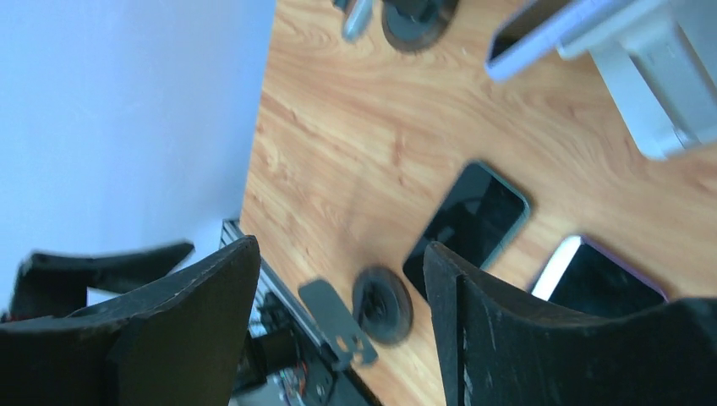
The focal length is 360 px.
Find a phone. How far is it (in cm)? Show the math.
Position in the image: (476, 223)
Endpoints: (434, 215), (493, 261)
Size in pixels = √((493 - 434)² + (261 - 215)²) = 75 px
Physical size ≈ 6.9 cm
Depth = focal length · physical size / size in pixels = 360 · 6.9 / 75 = 33.1 cm
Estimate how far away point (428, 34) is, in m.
0.345
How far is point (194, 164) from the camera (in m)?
0.647
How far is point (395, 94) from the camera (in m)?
0.391
